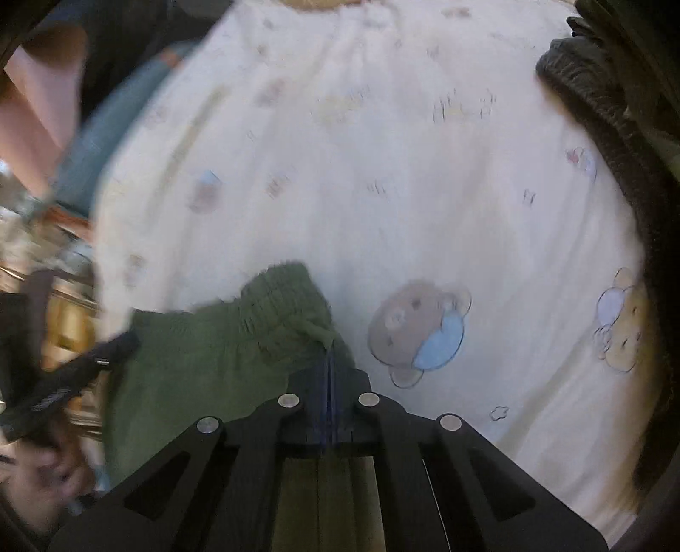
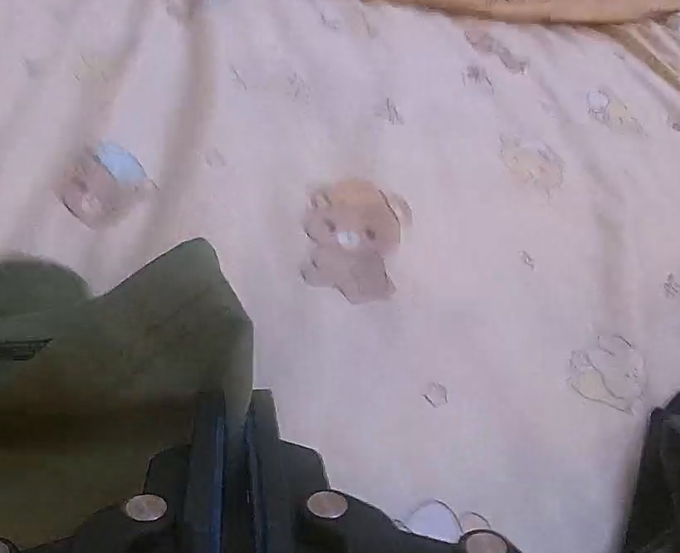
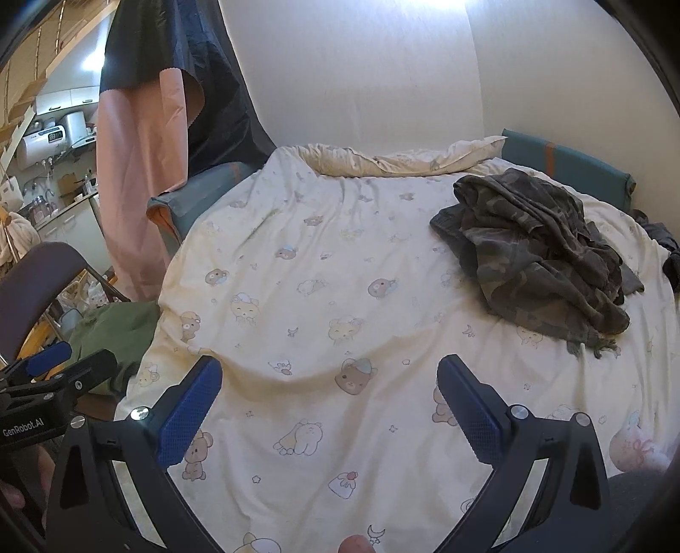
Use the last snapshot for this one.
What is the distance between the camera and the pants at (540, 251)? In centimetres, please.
32.3
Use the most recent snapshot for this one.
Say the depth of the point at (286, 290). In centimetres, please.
47.2
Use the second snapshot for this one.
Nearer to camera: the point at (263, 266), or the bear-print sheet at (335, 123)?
point at (263, 266)
